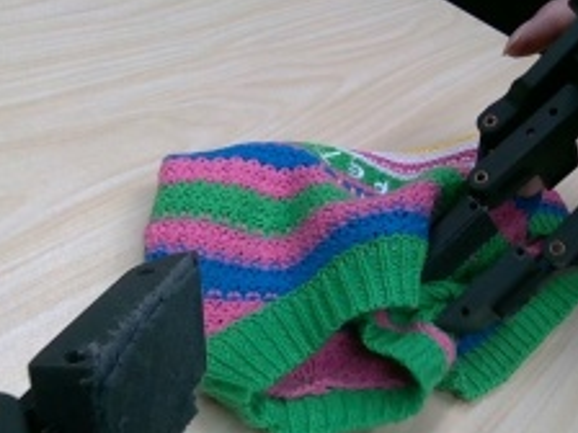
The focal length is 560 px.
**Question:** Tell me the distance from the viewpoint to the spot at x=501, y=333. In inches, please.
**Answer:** 7.9 inches

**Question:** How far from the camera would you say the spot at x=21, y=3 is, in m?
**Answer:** 0.322 metres

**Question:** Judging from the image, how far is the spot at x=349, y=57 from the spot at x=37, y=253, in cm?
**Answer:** 23.6 centimetres

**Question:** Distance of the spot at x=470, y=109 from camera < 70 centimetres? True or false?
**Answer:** true

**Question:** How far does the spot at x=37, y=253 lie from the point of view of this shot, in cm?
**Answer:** 20.3 centimetres

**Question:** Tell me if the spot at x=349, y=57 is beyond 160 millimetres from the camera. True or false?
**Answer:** true

